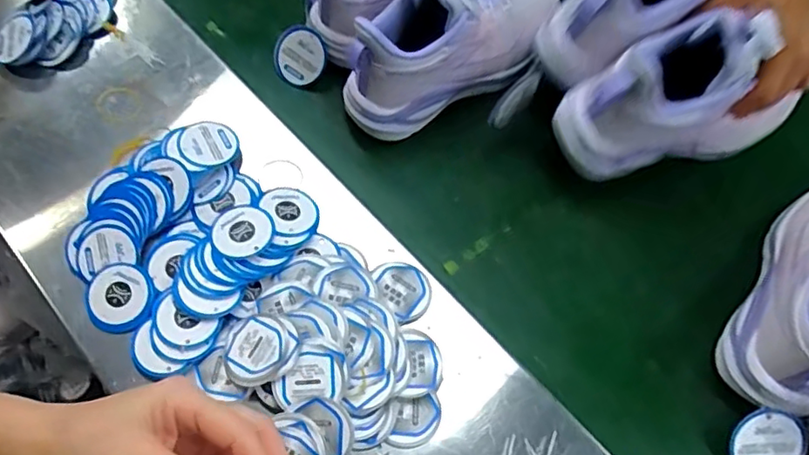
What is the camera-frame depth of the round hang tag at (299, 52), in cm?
53.7
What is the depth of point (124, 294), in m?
0.440
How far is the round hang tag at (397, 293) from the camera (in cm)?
43.8
